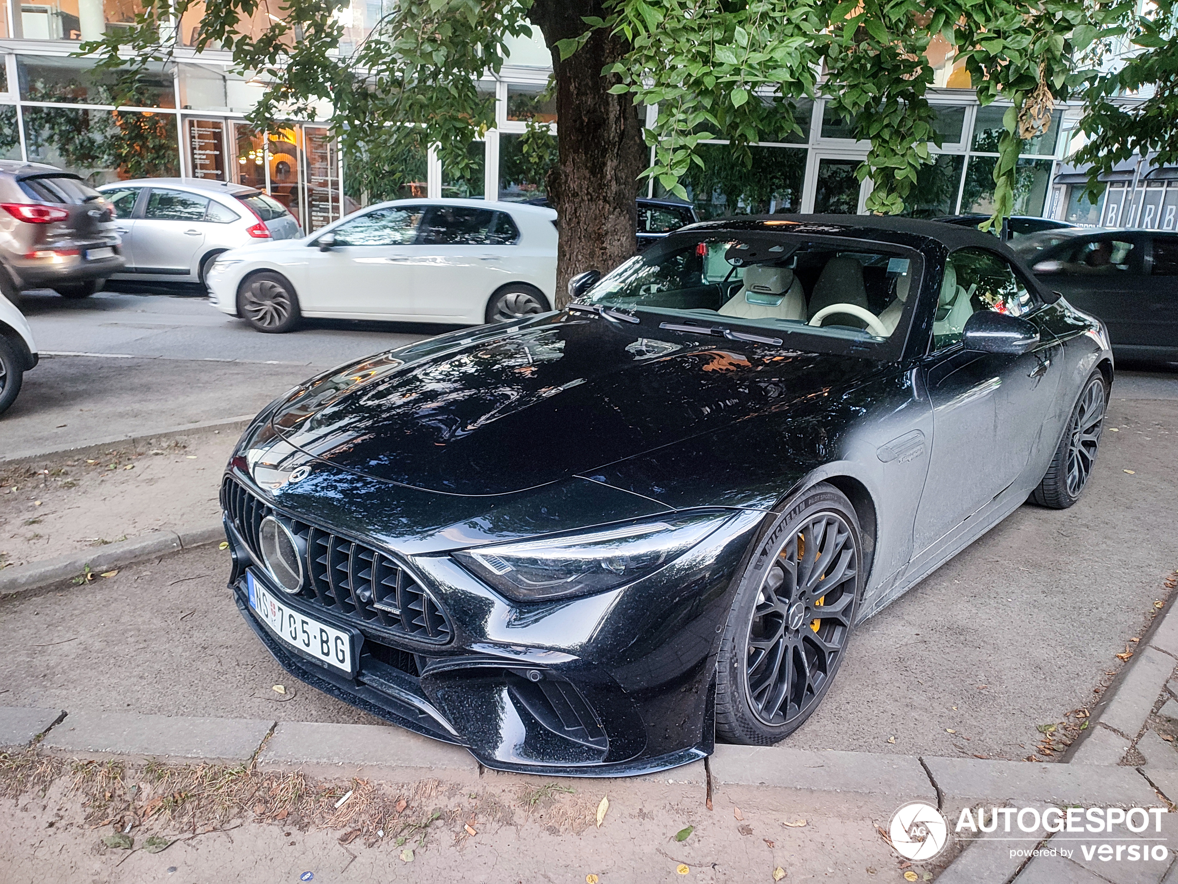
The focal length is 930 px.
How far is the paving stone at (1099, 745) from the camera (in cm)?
286.9
